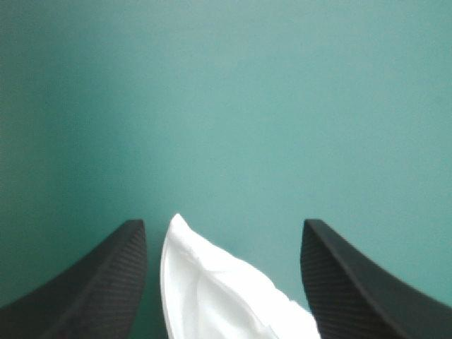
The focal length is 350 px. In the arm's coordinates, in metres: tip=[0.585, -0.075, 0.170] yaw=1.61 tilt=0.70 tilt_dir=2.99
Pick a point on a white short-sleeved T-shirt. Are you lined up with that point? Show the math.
White short-sleeved T-shirt: at (212, 297)
Where the gripper would land if lowered vertically: (206, 252)
Offset right in the picture: about 0.003 m
Offset up in the picture: about -0.022 m
Picture right, in the arm's axes = (cos(yaw), sin(yaw)) = (cos(1.61), sin(1.61)) = (-0.039, 0.999)
Picture up, in the arm's axes = (-sin(yaw), cos(yaw)) = (-0.999, -0.039)
Move = offset right * picture right + offset up * picture up = 0.003 * (-0.039, 0.999) + (-0.022) * (-0.999, -0.039) = (0.022, 0.004) m
Goal = tip + move = (0.585, -0.075) + (0.022, 0.004) = (0.607, -0.071) m
Length of the move = sqrt(0.022^2 + 0.004^2) = 0.022 m
Lined up (within 0.02 m)? 0.022 >= 0.02, so no
